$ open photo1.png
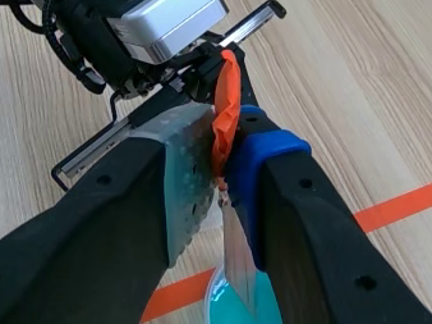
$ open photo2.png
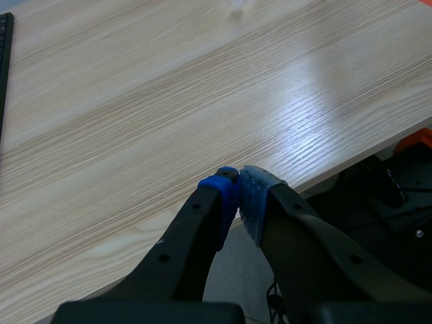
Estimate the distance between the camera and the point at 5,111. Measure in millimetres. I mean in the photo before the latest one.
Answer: 490
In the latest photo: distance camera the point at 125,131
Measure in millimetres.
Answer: 287
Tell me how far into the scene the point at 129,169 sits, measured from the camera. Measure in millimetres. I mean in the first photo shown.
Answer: 95
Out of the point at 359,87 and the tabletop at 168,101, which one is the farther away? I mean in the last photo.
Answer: tabletop at 168,101
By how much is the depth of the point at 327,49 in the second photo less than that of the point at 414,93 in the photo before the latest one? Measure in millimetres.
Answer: 228
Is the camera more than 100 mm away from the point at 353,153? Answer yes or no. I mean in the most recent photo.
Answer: yes
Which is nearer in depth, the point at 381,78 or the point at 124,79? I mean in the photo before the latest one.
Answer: point at 124,79
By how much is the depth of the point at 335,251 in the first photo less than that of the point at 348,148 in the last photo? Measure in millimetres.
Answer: 149
